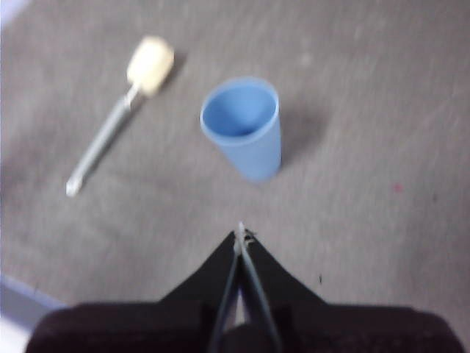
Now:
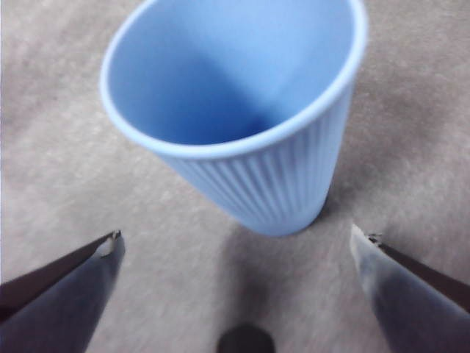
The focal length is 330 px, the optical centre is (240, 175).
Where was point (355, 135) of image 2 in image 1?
[291, 134]
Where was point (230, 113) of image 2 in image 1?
[237, 130]
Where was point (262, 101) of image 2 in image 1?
[249, 124]
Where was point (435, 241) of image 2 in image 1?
[324, 171]
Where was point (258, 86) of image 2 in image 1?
[247, 118]
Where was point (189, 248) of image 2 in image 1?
[224, 192]
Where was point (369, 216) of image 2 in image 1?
[299, 166]
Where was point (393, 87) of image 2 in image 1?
[306, 111]
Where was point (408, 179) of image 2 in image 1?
[314, 150]
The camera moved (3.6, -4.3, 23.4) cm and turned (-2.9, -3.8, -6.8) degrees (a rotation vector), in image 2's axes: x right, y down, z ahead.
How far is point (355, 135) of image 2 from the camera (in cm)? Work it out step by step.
In image 1: (291, 134)
Lens distortion: small
Corrected for the turn = (291, 134) rotated by (2.9, 3.8, 6.8) degrees = (320, 124)
Disparity in x = 320 - 355 = -35 px
Pixels from centre = 320 - 240 = 80 px
Depth = (focal length * move right - pixels from centre * move ahead) / disparity = (330 * 3.6 - 80 * 23.4) / (-35) = (1188 - 1872) / (-35) = -684 / (-35) = 19.5 cm
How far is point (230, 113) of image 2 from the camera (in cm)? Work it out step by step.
In image 1: (237, 130)
Lens distortion: small
Corrected for the turn = (237, 130) rotated by (2.9, 3.8, 6.8) degrees = (265, 114)
Disparity in x = 265 - 230 = 35 px
Pixels from centre = 265 - 240 = 25 px
Depth = (focal length * move right - pixels from centre * move ahead) / disparity = (330 * 3.6 - 25 * 23.4) / 35 = (1188 - 585) / 35 = 603 / 35 = 17.2 cm
